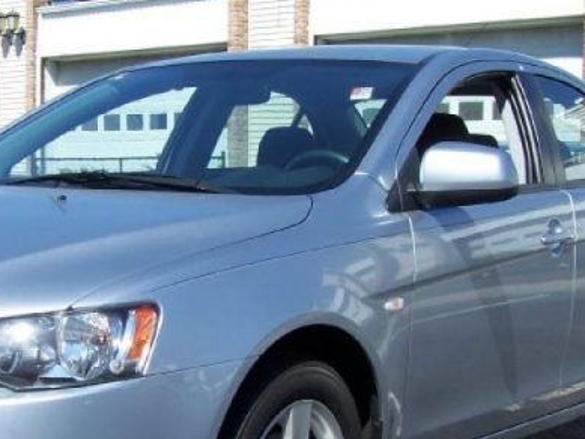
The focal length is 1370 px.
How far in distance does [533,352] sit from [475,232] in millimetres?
566

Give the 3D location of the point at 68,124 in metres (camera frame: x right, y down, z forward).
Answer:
(-0.82, -0.35, 5.02)

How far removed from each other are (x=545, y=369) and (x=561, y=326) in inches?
7.2

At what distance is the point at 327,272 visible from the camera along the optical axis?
3.85m

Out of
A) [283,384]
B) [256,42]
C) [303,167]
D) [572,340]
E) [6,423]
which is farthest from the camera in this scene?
[256,42]

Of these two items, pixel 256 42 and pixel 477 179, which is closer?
pixel 477 179

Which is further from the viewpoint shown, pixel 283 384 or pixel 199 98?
pixel 199 98

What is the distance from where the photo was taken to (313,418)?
383 centimetres

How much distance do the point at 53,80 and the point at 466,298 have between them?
28.4m

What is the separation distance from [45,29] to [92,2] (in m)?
1.83

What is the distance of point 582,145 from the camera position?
562 centimetres

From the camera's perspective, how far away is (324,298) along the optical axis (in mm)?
3793

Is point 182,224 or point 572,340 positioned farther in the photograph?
point 572,340

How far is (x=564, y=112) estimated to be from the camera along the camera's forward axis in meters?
5.59

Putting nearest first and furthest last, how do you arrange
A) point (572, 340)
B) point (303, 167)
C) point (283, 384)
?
point (283, 384) → point (303, 167) → point (572, 340)

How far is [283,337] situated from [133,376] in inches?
22.1

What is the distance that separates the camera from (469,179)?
4.29 m

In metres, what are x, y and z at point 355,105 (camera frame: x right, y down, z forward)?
(0.21, -0.38, 4.61)

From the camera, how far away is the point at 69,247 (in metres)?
3.47

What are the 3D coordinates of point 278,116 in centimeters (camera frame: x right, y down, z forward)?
(-5, -35, 470)

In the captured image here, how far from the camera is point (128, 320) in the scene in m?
3.28

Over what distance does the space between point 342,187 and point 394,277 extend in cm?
31

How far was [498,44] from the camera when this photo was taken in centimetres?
2529
